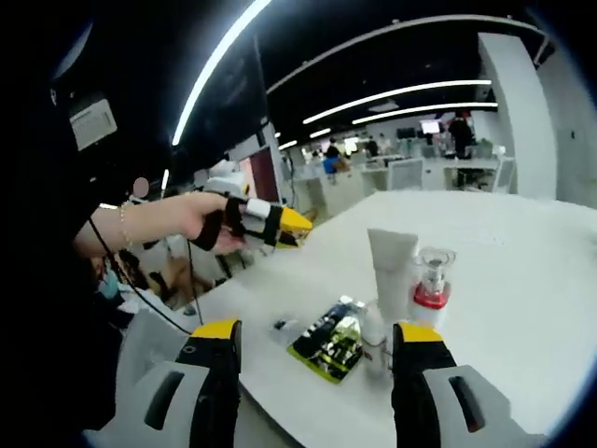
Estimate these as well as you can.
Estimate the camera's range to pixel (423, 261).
16.7 centimeters, roughly.

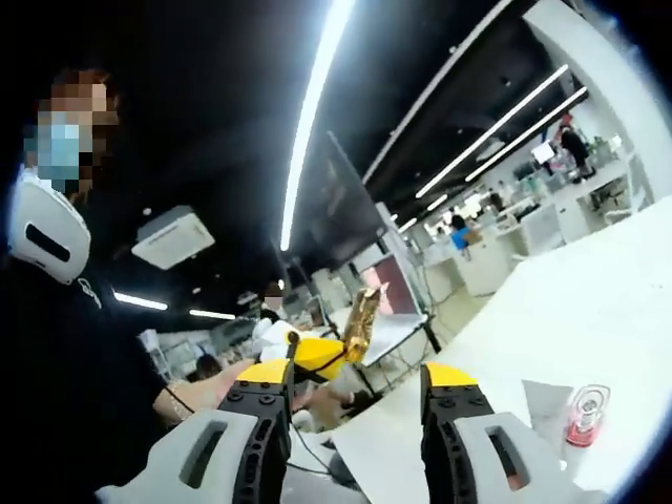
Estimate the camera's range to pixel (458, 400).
6.4 centimeters, roughly.

